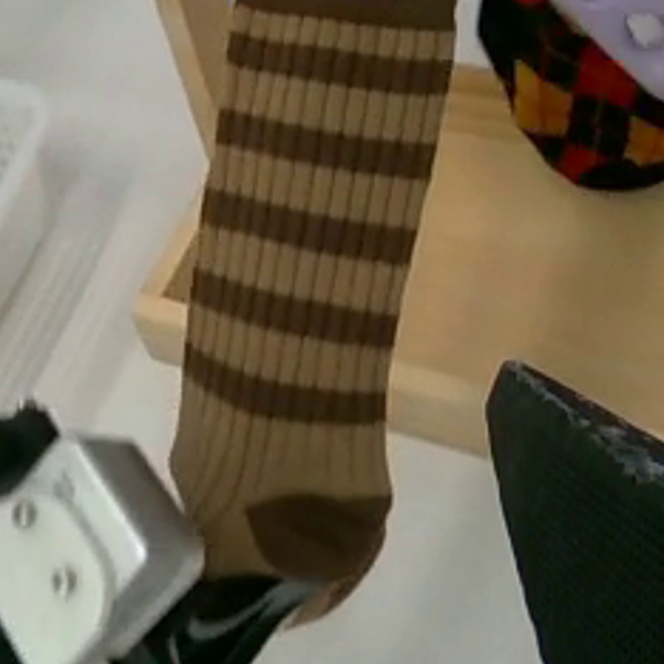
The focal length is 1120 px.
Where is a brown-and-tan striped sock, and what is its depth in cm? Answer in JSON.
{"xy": [336, 78], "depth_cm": 30.1}
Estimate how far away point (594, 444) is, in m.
0.115
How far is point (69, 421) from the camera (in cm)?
67.4
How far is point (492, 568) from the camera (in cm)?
55.1
